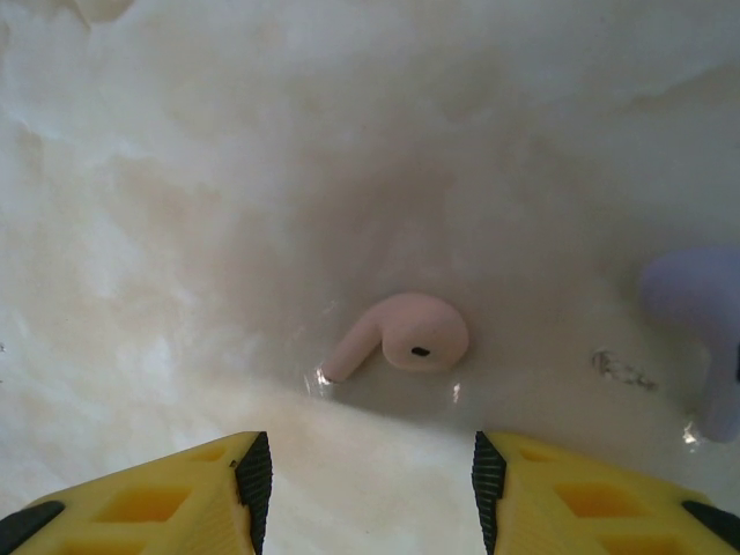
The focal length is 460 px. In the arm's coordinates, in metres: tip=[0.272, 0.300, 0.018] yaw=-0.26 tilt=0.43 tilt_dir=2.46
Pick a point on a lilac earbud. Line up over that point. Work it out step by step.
Lilac earbud: pixel (692, 303)
Where the gripper would land: (388, 431)
Error right in the picture ≈ 0.050 m
Error up in the picture ≈ 0.038 m
Picture right, in the arm's axes = (cos(yaw), sin(yaw)) = (cos(-0.26), sin(-0.26)) = (0.966, -0.257)
Picture up, in the arm's axes = (-sin(yaw), cos(yaw)) = (0.257, 0.966)
Move = error right × picture right + error up × picture up = 0.050 × (0.966, -0.257) + 0.038 × (0.257, 0.966) = (0.058, 0.024) m
Target = tip + move = (0.272, 0.300) + (0.058, 0.024) = (0.330, 0.324) m
Distance to move = √(0.058² + 0.024²) = 0.063 m
Lined up before the move (within 0.02 m)? 0.063 ≥ 0.02, so no
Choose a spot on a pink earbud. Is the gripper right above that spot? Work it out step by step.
Pink earbud: pixel (399, 335)
Where the gripper would land: (388, 431)
Error right in the picture ≈ 0.003 m
Error up in the picture ≈ 0.026 m
Picture right, in the arm's axes = (cos(yaw), sin(yaw)) = (cos(-0.26), sin(-0.26)) = (0.966, -0.257)
Picture up, in the arm's axes = (-sin(yaw), cos(yaw)) = (0.257, 0.966)
Move = error right × picture right + error up × picture up = 0.003 × (0.966, -0.257) + 0.026 × (0.257, 0.966) = (0.010, 0.024) m
Target = tip + move = (0.272, 0.300) + (0.010, 0.024) = (0.282, 0.324) m
Distance to move = √(0.010² + 0.024²) = 0.026 m
Lined up (within 0.02 m)? 0.026 ≥ 0.02, so no
